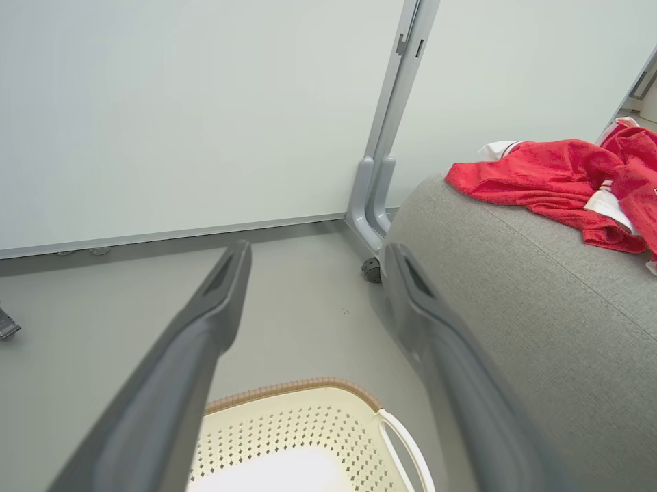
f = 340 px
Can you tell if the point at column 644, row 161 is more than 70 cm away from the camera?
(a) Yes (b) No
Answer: (b) No
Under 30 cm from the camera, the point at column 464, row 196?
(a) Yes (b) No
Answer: (b) No
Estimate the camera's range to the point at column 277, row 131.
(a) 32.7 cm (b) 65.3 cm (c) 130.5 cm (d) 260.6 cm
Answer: (b) 65.3 cm
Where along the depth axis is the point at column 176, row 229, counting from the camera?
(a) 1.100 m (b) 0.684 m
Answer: (b) 0.684 m
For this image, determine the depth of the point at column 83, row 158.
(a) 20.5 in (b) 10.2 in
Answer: (a) 20.5 in
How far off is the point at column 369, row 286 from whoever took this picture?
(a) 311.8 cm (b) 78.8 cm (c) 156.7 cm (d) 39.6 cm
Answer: (b) 78.8 cm
